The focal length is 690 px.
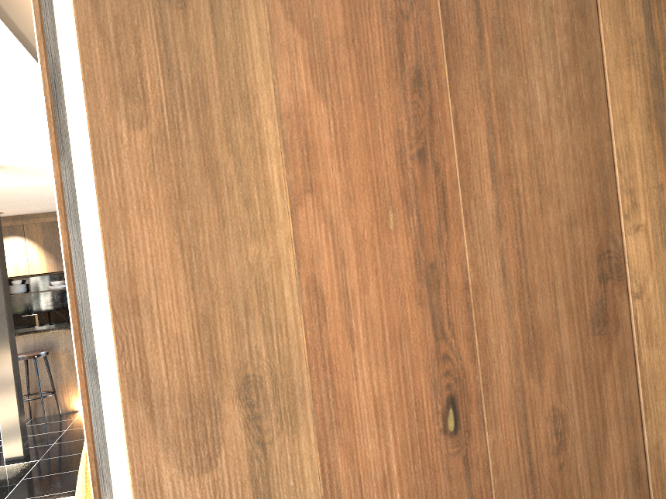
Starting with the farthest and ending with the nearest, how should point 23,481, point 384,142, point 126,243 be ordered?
point 23,481
point 384,142
point 126,243

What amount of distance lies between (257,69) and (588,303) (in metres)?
0.71

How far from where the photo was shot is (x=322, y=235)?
1.15 metres

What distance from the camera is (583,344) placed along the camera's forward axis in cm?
123

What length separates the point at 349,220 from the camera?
116 cm

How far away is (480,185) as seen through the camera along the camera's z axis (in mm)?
1200

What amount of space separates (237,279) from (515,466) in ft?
1.93

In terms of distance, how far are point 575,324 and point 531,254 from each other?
0.15 m

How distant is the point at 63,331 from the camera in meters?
8.21

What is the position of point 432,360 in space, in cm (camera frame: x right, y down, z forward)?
(17, 19, 118)

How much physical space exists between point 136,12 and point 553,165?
29.6 inches

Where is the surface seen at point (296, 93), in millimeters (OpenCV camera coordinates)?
(-60, -260, 1148)

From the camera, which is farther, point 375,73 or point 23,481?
point 23,481

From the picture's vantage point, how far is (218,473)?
43.8 inches

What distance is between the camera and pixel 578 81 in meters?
1.24

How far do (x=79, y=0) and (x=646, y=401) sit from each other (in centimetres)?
119

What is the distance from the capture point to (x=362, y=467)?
45.4 inches

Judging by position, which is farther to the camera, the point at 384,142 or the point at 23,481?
the point at 23,481

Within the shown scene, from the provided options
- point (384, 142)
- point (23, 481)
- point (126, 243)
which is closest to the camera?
point (126, 243)

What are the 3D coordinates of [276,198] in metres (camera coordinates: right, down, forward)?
(-0.09, -0.08, 1.14)

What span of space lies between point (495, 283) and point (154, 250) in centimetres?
58

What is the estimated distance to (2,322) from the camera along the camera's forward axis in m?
6.23

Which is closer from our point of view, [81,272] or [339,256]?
[339,256]
